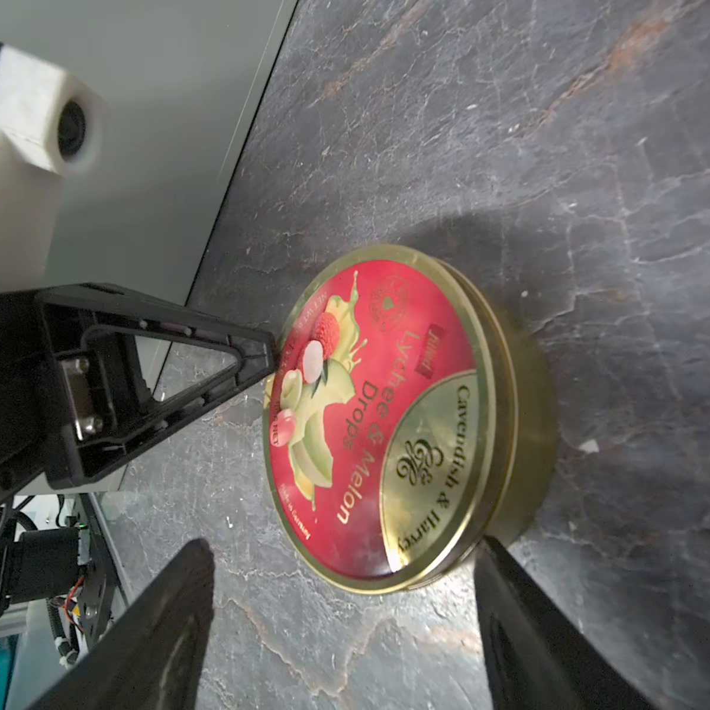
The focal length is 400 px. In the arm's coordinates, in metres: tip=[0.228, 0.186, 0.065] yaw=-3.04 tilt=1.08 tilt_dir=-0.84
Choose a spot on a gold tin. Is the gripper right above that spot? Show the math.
Gold tin: pixel (413, 410)
Spot straight below the gripper: (385, 557)
Offset right in the picture ≈ 0.012 m
Offset up in the picture ≈ 0.035 m
Picture right, in the arm's axes = (cos(yaw), sin(yaw)) = (cos(-3.04), sin(-3.04)) = (-0.995, -0.101)
Picture up, in the arm's axes = (-sin(yaw), cos(yaw)) = (0.101, -0.995)
Move = offset right × picture right + offset up × picture up = 0.012 × (-0.995, -0.101) + 0.035 × (0.101, -0.995) = (-0.008, -0.036) m
Target = tip + move = (0.228, 0.186) + (-0.008, -0.036) = (0.220, 0.150) m
Length of the move = √((-0.008)² + (-0.036)²) = 0.037 m
Lined up (within 0.02 m)? 0.037 ≥ 0.02, so no
